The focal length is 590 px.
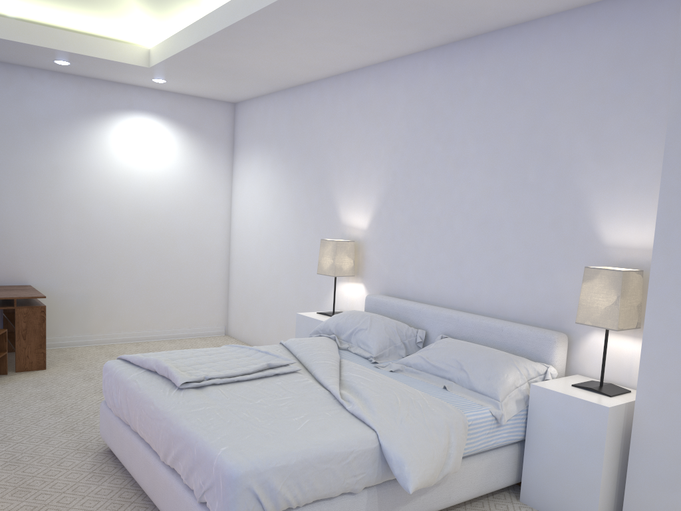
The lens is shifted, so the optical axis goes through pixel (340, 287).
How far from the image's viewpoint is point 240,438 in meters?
2.19

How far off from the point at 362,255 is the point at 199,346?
2.22 metres

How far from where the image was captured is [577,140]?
3079mm

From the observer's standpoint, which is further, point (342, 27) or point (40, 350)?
point (40, 350)

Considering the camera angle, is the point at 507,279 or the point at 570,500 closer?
the point at 570,500

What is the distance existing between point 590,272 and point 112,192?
4.50 meters

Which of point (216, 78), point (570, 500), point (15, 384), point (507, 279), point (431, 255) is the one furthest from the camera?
point (216, 78)

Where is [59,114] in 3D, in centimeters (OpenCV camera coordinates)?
(-252, -155, 529)

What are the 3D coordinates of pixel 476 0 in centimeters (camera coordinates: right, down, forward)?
(70, -148, 305)

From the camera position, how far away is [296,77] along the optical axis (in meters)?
4.94

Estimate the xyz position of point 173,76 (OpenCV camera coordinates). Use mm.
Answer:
(-1461, -1842, 5144)

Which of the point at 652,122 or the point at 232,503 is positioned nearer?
the point at 232,503

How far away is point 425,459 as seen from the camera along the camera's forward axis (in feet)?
7.63

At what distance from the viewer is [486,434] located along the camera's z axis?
272 centimetres

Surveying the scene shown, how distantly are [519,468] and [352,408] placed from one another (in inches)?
40.5

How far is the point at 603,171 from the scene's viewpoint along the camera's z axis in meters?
2.97

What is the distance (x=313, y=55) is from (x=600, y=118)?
2.13 meters

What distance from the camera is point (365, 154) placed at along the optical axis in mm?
4501

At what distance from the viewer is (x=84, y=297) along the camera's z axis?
5601 millimetres

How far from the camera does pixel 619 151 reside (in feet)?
9.51

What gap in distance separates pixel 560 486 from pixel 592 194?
1450 mm

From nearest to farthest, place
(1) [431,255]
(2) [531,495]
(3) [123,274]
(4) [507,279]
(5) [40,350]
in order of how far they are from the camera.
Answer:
1. (2) [531,495]
2. (4) [507,279]
3. (1) [431,255]
4. (5) [40,350]
5. (3) [123,274]

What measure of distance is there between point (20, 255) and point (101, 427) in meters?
2.75
